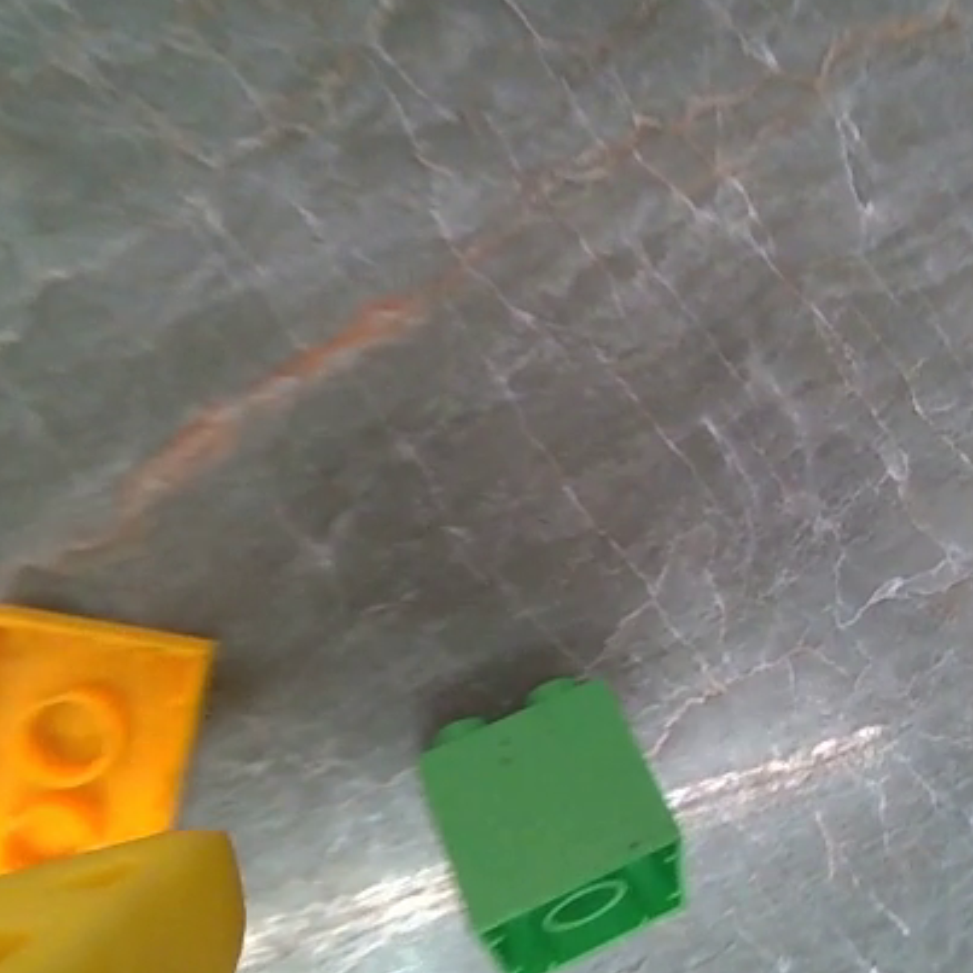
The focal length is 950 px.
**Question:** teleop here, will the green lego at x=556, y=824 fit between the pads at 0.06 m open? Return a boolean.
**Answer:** true

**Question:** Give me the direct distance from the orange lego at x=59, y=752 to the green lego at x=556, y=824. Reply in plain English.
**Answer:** The vector from the orange lego at x=59, y=752 to the green lego at x=556, y=824 has a length of 0.070 m.

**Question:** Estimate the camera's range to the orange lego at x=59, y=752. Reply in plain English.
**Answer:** The depth of the orange lego at x=59, y=752 is 0.131 m.

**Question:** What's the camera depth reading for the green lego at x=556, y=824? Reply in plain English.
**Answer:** In camera coordinates, the green lego at x=556, y=824 has a depth of 0.134 m.

